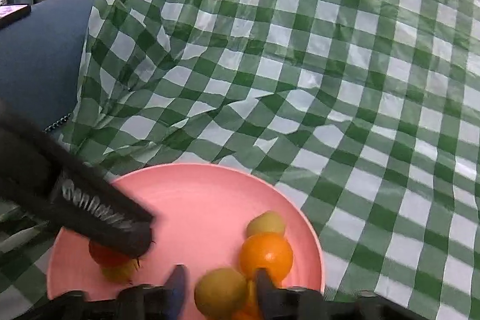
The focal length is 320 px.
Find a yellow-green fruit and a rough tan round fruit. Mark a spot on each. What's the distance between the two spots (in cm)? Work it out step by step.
Yellow-green fruit: pixel (268, 222), depth ≈ 24.0 cm
Rough tan round fruit: pixel (221, 291), depth ≈ 13.0 cm
Offset across the image ≈ 4.2 cm
Depth offset = 24.0 - 13.0 = 11.0 cm
Distance = √(offset across the image² + depth offset²) = √(4.2² + 11.0²) = 11.8 cm
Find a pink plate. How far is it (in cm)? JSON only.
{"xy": [202, 206], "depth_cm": 27.2}
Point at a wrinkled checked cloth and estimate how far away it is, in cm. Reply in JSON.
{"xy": [378, 63], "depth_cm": 38.5}
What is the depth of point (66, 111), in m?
0.333
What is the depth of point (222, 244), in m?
0.247
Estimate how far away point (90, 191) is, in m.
0.092
